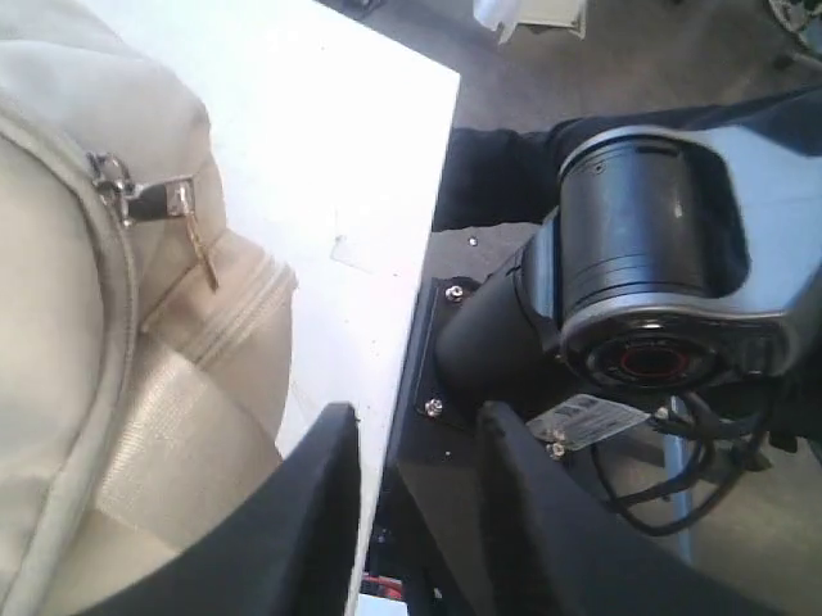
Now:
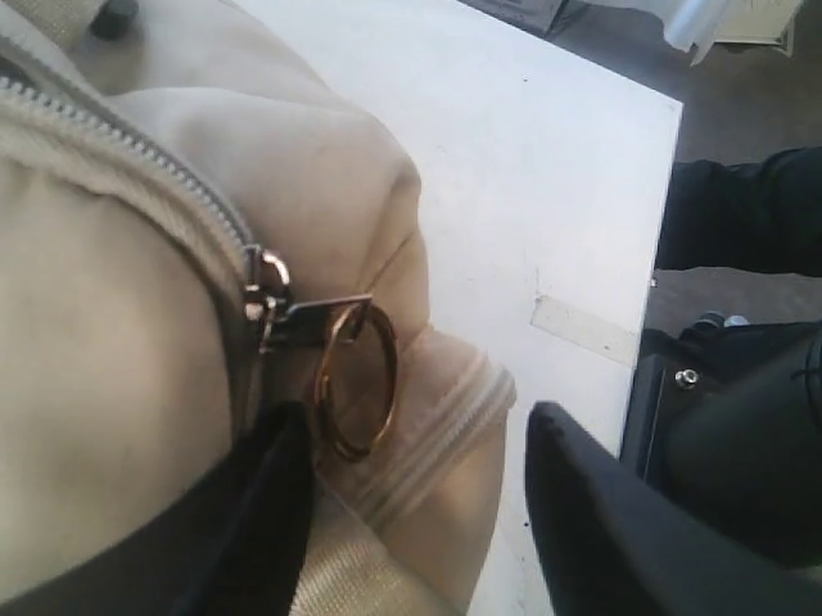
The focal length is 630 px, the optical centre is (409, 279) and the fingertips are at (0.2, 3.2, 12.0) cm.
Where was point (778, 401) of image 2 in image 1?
[499, 292]
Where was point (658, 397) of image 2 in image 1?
[432, 310]
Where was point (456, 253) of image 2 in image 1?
[262, 199]
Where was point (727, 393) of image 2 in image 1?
[475, 295]
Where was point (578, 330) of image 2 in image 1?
[371, 262]
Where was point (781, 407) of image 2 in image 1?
[500, 296]
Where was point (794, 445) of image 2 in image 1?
[508, 321]
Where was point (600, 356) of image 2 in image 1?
[389, 281]
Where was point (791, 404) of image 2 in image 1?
[505, 292]
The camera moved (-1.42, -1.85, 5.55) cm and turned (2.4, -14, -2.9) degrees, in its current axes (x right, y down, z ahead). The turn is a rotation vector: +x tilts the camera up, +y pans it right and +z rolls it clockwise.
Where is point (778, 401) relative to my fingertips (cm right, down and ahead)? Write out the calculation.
In image 1: (499, 292)
Lens distortion: small
Without the rotation = (499, 292) rotated by (-2.4, 14, 2.9) degrees = (664, 329)
Parallax in x = 664 - 778 = -114 px
Pixels from centre = 664 - 409 = 255 px
Depth = (focal length * move right - pixels from centre * move ahead) / parallax = (630 * (-1.42) - 255 * 5.55) / (-114) = (-894.6 - 1415.25) / (-114) = -2309.85 / (-114) = 20.3 cm
Right of the camera ~ 11.7 cm
Down from the camera ~ 3.9 cm
From the fingertips = (right, down, depth) - fingertips = (11.7, 3.9, 20.3) - (0.2, 3.2, 12.0) = (11.5, 0.7, 8.3) cm
Is that point where the fingertips would close? no
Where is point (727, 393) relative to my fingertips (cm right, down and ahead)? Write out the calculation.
In image 1: (475, 295)
Lens distortion: small
Without the rotation = (475, 295) rotated by (-2.4, 14, 2.9) degrees = (637, 331)
Parallax in x = 637 - 727 = -90 px
Pixels from centre = 637 - 409 = 228 px
Depth = (focal length * move right - pixels from centre * move ahead) / parallax = (630 * (-1.42) - 228 * 5.55) / (-90) = (-894.6 - 1265.4) / (-90) = -2160 / (-90) = 24.0 cm
Right of the camera = (x - centre x) * depth / focal length = (727 - 409) * 24.0 / 630 = 12.1 cm
Down from the camera = (y - centre y) * depth / focal length = (393 - 279) * 24.0 / 630 = 4.3 cm
From the fingertips = (right, down, depth) - fingertips = (12.1, 4.3, 24.0) - (0.2, 3.2, 12.0) = (11.9, 1.1, 12.0) cm
Is that point where the fingertips would close? no
